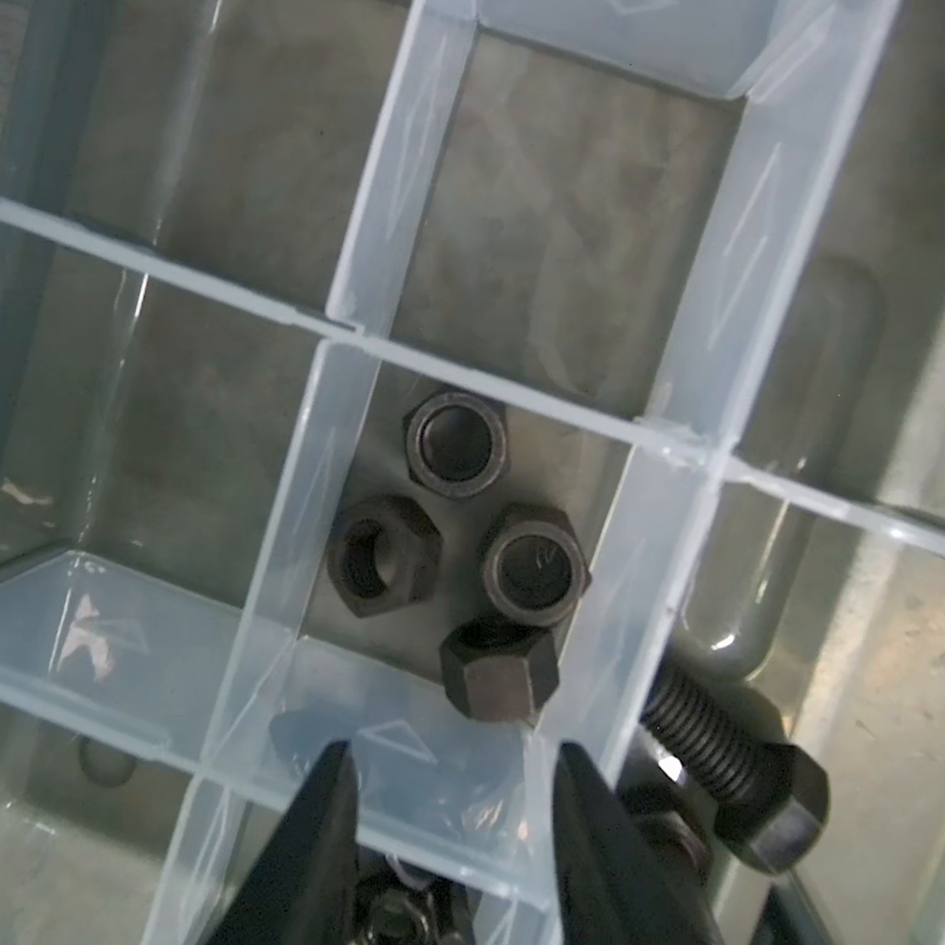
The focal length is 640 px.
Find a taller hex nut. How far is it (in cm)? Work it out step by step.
Location: (385, 538)
Endpoints: (328, 571), (440, 536)
Size in the image = √((440 − 328)² + (571 − 536)²) = 117 px
True size ≈ 2.7 cm
Distance = focal length × true size ÷ size in the image = 640 × 2.7 ÷ 117 = 14.8 cm
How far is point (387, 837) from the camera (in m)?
0.104
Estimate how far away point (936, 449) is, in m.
0.148
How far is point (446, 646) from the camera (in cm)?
14.5
